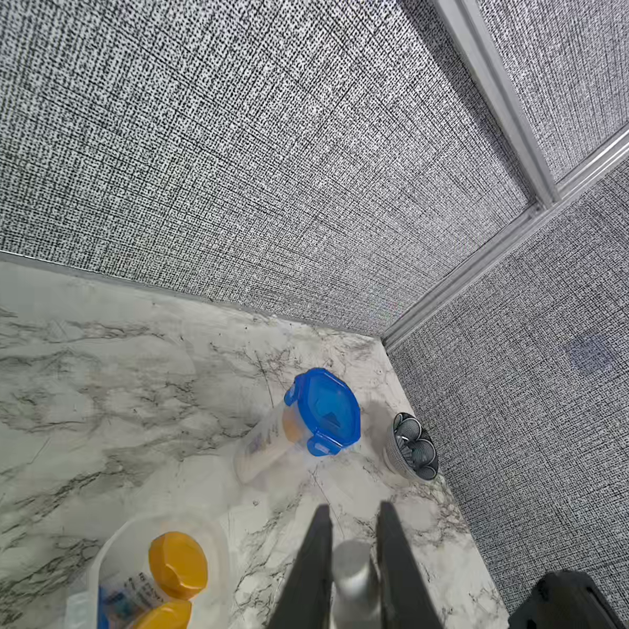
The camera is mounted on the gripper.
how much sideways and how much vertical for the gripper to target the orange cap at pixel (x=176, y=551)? left by 0.106 m, down by 0.130 m
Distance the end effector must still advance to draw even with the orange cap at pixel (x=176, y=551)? about 0.071 m
